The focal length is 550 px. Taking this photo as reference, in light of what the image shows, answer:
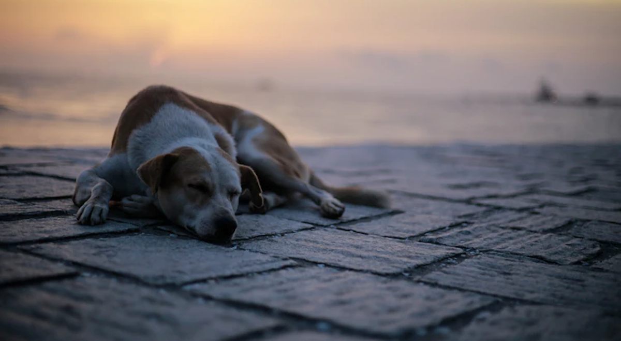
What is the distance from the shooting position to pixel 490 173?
23.2 feet

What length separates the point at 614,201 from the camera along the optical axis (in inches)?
203

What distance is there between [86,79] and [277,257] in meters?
55.4

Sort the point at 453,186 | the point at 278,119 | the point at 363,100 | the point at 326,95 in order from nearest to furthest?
the point at 453,186 → the point at 278,119 → the point at 363,100 → the point at 326,95

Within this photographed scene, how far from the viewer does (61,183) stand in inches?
167

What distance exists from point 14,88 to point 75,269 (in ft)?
92.7

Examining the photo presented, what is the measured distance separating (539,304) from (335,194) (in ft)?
8.13

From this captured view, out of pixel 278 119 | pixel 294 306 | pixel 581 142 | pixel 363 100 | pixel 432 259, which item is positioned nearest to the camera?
pixel 294 306

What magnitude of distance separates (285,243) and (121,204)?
106 centimetres

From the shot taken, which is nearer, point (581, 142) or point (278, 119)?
point (581, 142)

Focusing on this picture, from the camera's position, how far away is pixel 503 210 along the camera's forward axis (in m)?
4.48

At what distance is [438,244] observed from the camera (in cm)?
325

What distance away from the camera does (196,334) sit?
168 centimetres

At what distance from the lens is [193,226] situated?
298 cm

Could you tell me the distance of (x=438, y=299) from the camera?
7.15 ft

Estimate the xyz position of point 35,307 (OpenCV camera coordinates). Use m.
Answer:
(-0.89, 0.44, 1.78)

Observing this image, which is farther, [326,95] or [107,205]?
[326,95]

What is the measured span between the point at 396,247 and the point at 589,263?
1.03 meters

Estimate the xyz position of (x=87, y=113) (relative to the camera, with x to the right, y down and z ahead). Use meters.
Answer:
(-6.99, -1.79, 17.12)

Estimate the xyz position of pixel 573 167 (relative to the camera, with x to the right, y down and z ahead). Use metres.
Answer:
(3.84, -0.04, 7.95)

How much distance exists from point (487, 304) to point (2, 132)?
32.2ft

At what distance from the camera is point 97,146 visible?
7387mm

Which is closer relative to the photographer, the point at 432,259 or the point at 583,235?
the point at 432,259
